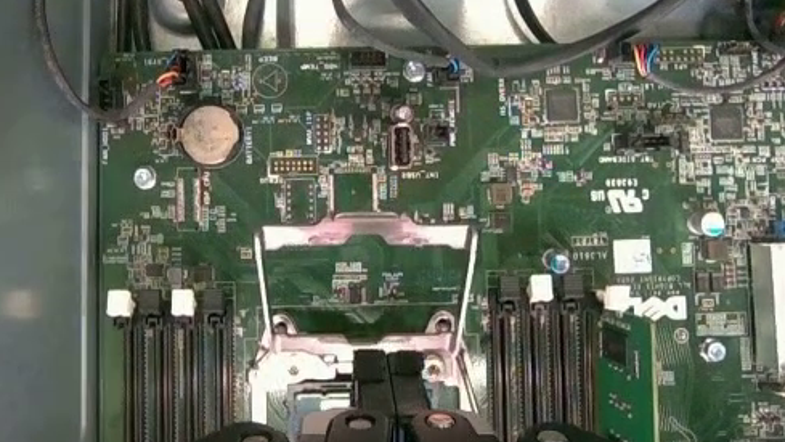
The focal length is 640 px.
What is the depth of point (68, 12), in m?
0.205
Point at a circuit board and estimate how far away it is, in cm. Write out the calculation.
Pixel: (353, 198)
Opposite edges: (100, 263), (751, 275)
Size in the image = √((751 − 100)² + (275 − 263)²) = 651 px
Actual size ≈ 22.6 cm
Distance from the camera = focal length × actual size / size in the image = 640 × 22.6 / 651 = 22.2 cm
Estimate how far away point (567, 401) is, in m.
0.213
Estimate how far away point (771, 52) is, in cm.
22.3
